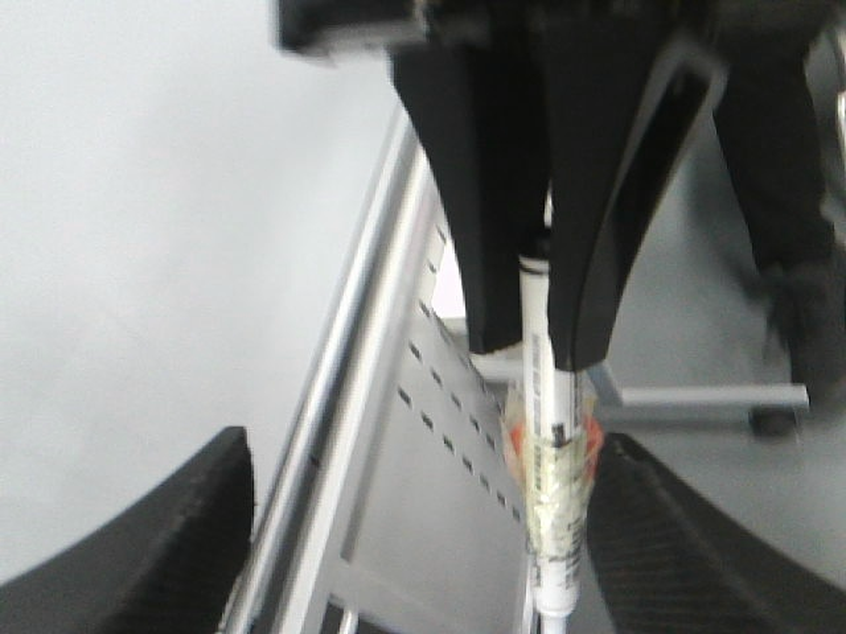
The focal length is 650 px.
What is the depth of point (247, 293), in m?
0.35
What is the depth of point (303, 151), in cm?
40.9
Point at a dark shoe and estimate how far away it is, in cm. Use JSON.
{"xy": [809, 311], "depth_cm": 102.7}
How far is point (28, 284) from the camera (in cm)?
25.1
